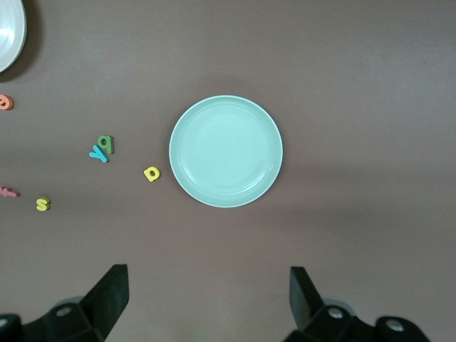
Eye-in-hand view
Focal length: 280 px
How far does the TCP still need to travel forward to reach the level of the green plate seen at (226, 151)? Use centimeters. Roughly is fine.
35 centimeters ahead.

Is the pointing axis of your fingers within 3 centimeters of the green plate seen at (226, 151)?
no

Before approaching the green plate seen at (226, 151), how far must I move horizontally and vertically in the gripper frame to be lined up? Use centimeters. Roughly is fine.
The gripper should go 1 centimeter to the right and 6 centimeters up.

